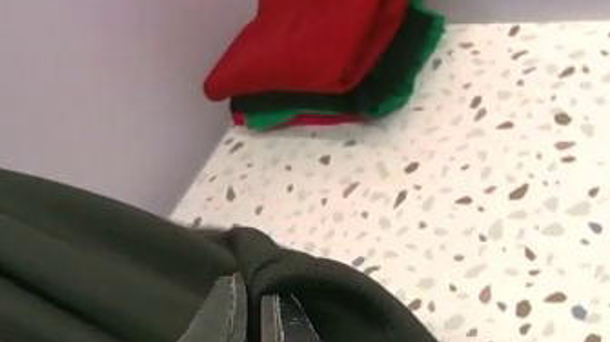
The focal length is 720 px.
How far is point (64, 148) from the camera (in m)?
0.96
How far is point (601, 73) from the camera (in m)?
0.78
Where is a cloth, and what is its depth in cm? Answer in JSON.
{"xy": [317, 33], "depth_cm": 90.6}
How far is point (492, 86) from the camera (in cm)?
85.6
